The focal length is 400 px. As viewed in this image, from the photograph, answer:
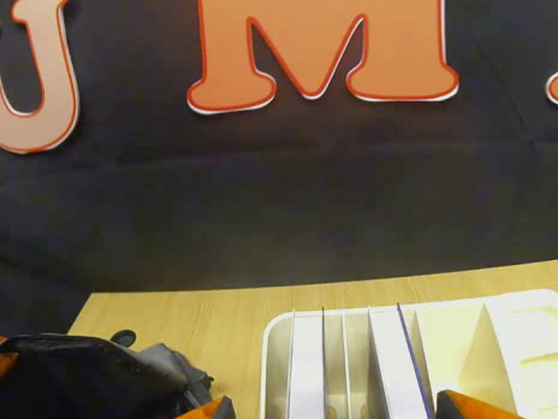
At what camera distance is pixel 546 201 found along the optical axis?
56.3cm

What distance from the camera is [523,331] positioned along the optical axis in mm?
334

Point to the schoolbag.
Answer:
(89, 389)

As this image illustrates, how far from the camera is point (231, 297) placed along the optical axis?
711 millimetres

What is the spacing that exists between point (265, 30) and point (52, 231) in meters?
0.572

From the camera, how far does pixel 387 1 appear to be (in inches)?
15.61

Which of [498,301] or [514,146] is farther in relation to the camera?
[514,146]

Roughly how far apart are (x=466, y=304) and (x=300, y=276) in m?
0.366

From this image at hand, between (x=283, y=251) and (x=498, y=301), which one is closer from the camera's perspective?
(x=498, y=301)

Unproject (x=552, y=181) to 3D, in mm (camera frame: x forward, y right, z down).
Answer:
(538, 463, -67)

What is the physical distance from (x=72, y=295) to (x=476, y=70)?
0.926 metres

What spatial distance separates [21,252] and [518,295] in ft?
3.002

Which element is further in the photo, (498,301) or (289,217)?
(289,217)

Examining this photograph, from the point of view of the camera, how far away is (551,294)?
0.353 m

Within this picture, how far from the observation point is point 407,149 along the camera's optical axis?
1.744 feet

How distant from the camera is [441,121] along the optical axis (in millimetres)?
500

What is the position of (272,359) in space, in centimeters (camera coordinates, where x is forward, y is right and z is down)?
(38.5, -1.0, 18.1)

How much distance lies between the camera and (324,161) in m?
0.551
